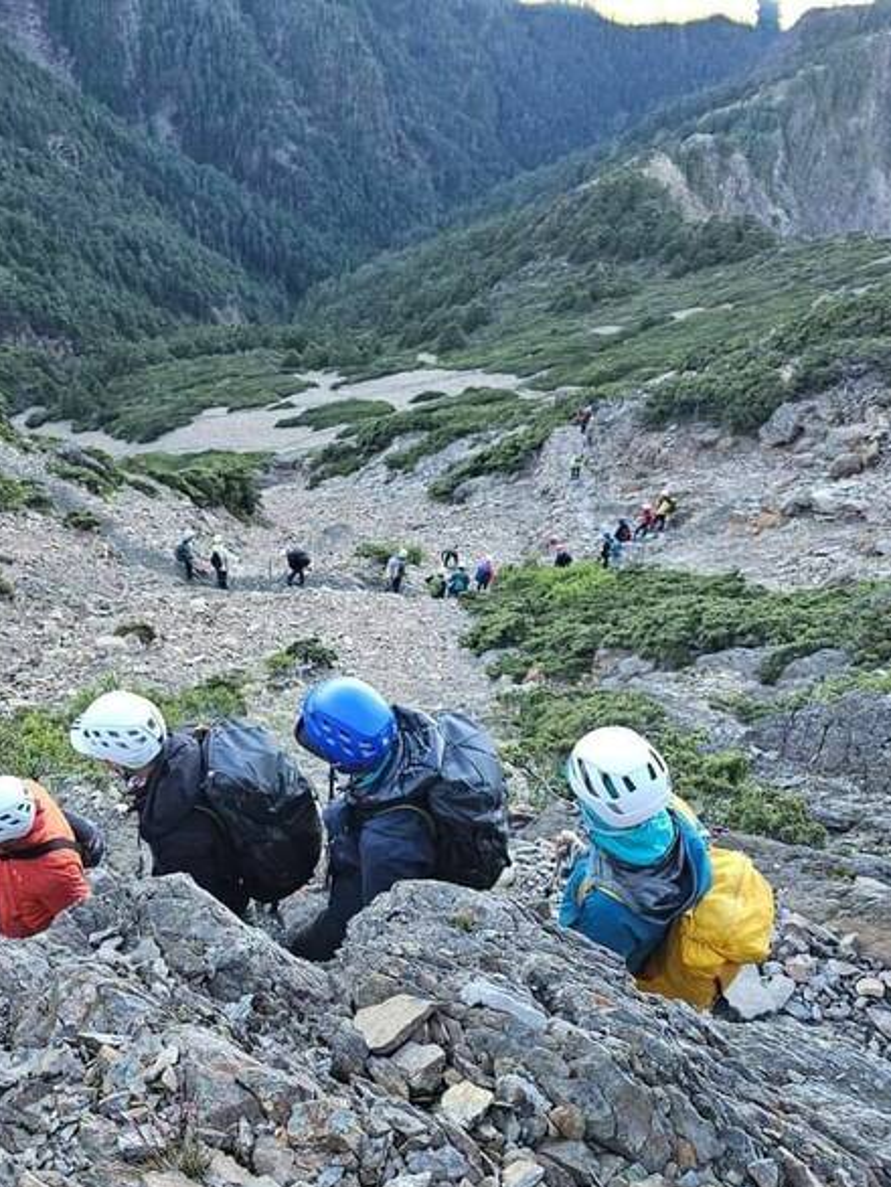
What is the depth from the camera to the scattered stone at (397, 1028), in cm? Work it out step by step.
Edges: (366, 1048), (433, 1002)
Real size across the line of sight ≈ 35.6 cm
Size in pixels = √((433 - 366)² + (1048 - 1002)²) = 81 px
Focal length ≈ 930 px
Distance = focal length · real size / size in pixels = 930 · 35.6 / 81 = 408.7 cm
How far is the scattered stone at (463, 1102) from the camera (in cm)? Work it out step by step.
Edges: (478, 1085), (449, 1123)
Real size across the line of sight ≈ 19.5 cm
Size in pixels = √((478 - 449)² + (1123 - 1085)²) = 48 px
Distance = focal length · real size / size in pixels = 930 · 19.5 / 48 = 377.8 cm
